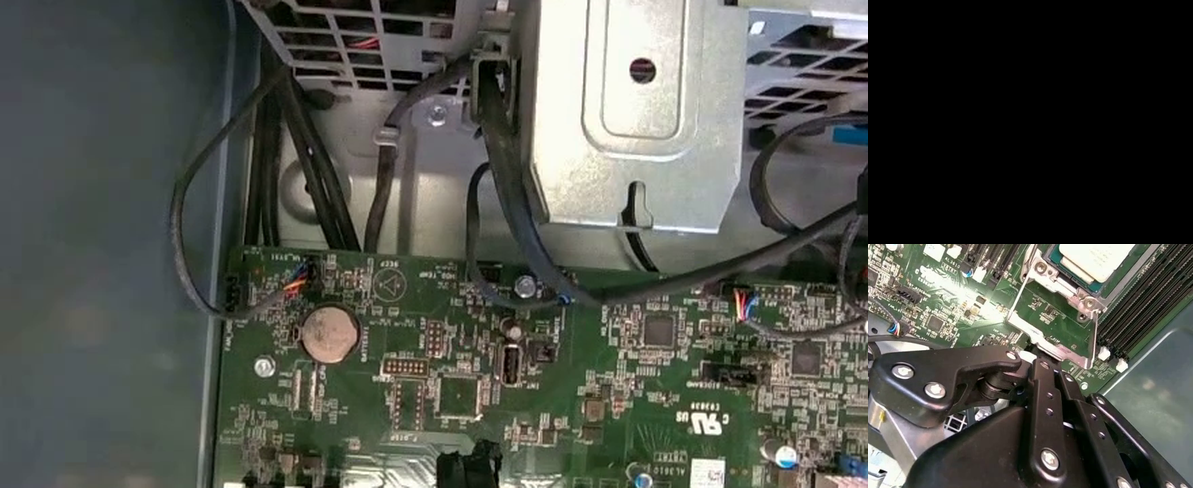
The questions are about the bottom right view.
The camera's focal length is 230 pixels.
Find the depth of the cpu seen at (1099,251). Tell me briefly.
Roughly 15.6cm from the viewpoint.
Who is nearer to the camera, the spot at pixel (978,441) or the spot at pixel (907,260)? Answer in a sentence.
I'd say the spot at pixel (978,441).
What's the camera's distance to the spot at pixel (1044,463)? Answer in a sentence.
I'd say 6.2cm.
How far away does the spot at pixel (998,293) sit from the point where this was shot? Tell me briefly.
Close to 17.9cm.
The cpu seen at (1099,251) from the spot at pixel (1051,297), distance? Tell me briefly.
About 4.7cm apart.
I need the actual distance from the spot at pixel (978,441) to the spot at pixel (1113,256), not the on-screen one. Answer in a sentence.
The distance is about 15.3cm.
